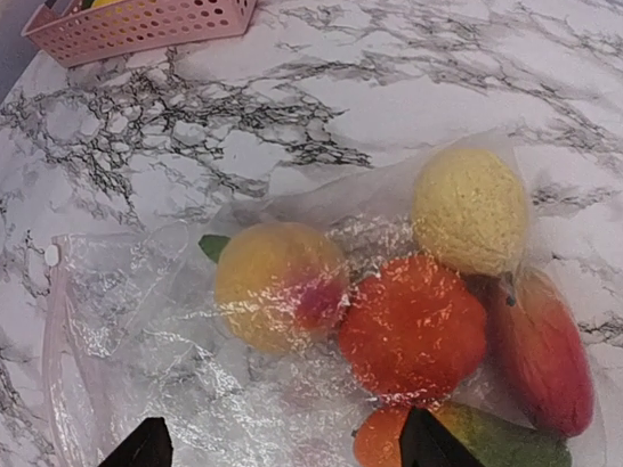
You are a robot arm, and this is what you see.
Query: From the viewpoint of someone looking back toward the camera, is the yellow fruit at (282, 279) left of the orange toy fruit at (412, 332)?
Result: no
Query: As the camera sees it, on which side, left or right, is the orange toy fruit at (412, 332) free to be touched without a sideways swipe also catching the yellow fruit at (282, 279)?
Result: right
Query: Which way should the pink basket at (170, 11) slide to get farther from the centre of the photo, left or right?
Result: left
